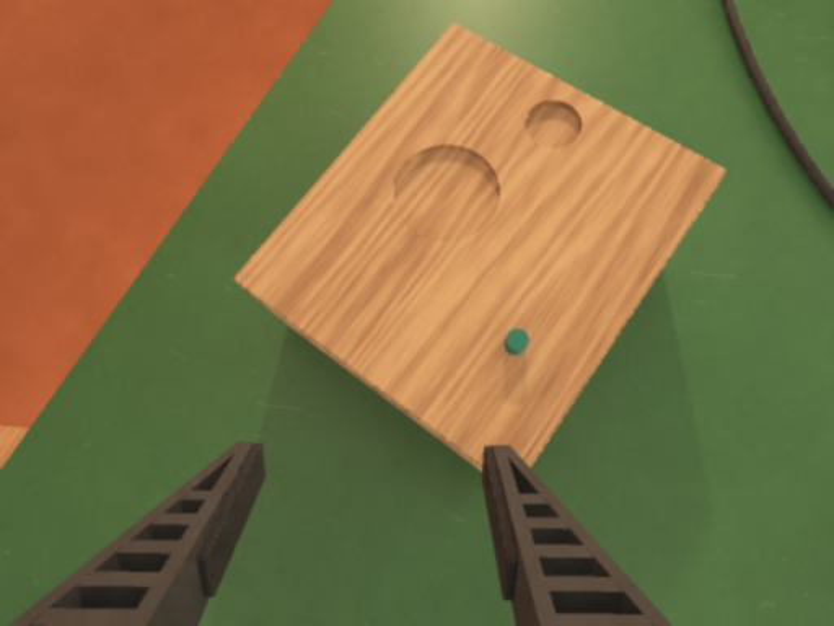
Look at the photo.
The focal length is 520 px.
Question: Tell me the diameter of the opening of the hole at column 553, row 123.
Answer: 2.2 cm

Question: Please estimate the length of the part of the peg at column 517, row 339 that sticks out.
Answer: 0.8 cm

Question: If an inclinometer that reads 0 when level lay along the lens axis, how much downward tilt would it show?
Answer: 74°

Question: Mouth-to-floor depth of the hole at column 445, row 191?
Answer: 0.3 cm

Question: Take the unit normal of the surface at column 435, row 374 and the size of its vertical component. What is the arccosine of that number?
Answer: 0°

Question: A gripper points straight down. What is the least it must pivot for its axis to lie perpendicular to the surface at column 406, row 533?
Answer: 0°

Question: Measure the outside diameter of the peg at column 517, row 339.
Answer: 0.8 cm

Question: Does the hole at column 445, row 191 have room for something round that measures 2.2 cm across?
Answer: yes

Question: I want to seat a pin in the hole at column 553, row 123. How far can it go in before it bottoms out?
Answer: 0.4 cm

